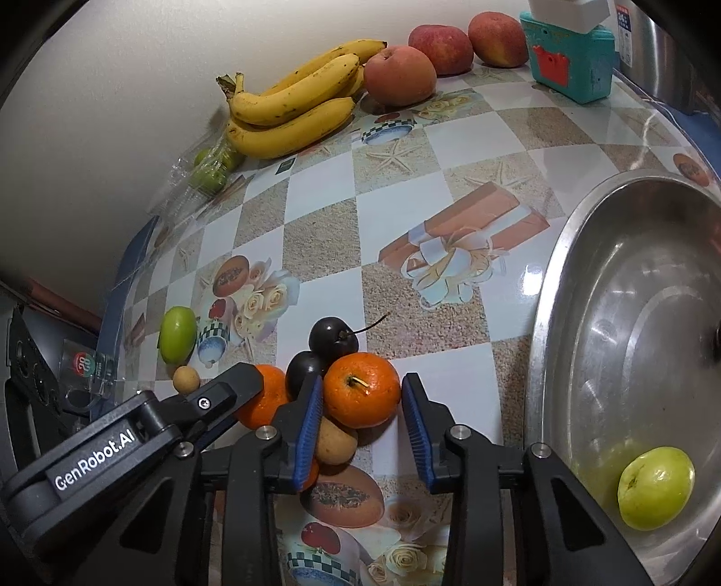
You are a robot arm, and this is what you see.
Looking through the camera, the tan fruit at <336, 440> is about 0.120 metres away.
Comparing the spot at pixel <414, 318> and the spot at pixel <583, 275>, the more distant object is the spot at pixel <414, 318>.
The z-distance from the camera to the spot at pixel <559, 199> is 0.125 metres.
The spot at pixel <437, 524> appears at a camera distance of 0.101 metres.
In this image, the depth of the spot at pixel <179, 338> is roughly 0.205 metres.
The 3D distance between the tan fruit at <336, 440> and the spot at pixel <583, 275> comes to 0.140 metres.
